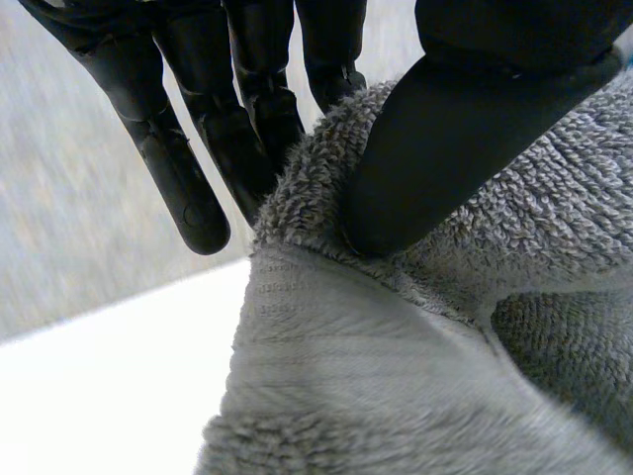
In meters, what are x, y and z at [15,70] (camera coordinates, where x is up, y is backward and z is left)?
(0.217, -0.492, 0.386)

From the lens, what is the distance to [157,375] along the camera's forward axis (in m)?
0.465

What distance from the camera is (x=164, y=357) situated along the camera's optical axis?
494 millimetres

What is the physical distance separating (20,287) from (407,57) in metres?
0.785

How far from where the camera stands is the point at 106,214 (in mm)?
587

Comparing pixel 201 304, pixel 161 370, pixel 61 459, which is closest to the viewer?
pixel 61 459

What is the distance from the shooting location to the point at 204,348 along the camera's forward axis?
1.643ft

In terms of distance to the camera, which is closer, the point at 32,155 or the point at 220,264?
the point at 32,155

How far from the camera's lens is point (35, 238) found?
550 millimetres

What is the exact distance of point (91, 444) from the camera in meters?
0.386

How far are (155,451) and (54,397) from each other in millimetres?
176

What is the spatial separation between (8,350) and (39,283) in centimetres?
10.1

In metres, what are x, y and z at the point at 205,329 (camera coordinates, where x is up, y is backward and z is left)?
(-0.123, -0.539, 0.156)

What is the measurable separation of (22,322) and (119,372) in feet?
0.708

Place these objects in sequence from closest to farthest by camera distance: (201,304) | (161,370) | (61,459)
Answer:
(61,459) < (161,370) < (201,304)

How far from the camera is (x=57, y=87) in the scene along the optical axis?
0.517m

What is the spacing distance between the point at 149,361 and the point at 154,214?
0.791 feet

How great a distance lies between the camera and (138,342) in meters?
0.530

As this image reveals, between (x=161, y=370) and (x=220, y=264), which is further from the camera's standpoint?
(x=220, y=264)

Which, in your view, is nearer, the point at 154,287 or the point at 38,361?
the point at 38,361

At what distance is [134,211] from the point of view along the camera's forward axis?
60.5 cm

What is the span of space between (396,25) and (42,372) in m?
0.816

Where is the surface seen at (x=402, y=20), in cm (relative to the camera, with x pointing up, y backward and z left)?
(42.9, -75.0, -16.5)
